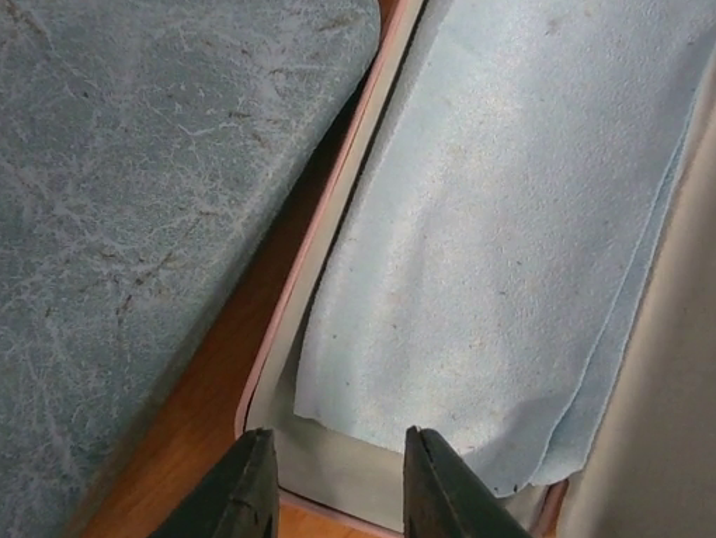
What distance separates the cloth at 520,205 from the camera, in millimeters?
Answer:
123 millimeters
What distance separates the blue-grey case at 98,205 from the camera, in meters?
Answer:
0.097 meters
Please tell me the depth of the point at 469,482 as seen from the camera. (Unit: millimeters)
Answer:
72 millimeters
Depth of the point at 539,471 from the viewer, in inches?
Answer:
4.6 inches
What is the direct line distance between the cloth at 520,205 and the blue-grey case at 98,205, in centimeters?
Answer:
8.6 centimeters
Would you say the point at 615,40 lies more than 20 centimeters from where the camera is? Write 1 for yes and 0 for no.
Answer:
0
